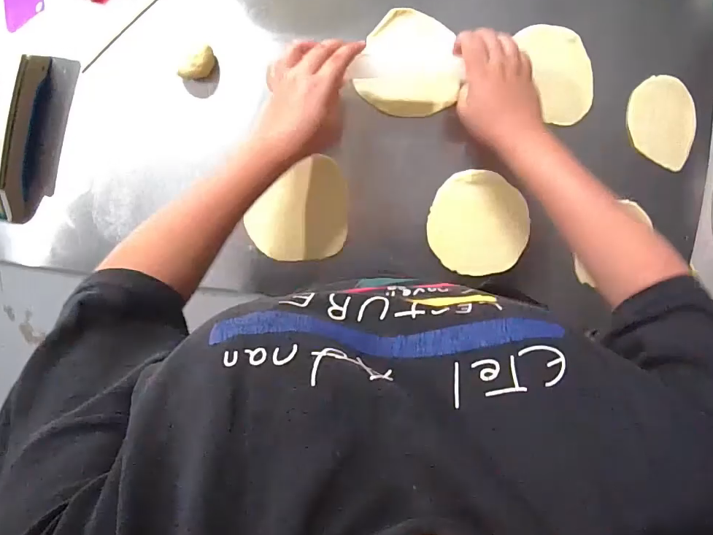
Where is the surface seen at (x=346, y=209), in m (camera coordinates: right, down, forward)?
(-0.011, -0.063, 0.487)

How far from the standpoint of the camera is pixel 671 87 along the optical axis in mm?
438

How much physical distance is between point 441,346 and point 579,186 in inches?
8.59

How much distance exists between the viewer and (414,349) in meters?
0.222

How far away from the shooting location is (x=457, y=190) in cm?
47.7

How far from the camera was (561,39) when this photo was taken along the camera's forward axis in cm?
42.7

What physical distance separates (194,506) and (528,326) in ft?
0.585

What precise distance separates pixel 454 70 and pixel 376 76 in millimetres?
86

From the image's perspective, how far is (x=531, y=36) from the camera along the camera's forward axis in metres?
0.428

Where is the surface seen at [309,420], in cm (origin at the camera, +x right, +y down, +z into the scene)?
(-2.0, 6.4, 18.0)

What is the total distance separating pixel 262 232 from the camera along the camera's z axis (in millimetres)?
489

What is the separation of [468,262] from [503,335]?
28.8cm

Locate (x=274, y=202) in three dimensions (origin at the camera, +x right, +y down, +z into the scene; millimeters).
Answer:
(-90, -71, 481)

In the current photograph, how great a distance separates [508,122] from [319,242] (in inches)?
9.38

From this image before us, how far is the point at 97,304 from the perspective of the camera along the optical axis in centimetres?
27.2

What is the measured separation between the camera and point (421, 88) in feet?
1.471

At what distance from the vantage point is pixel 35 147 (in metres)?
0.448

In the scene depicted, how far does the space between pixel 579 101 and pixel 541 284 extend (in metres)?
0.354
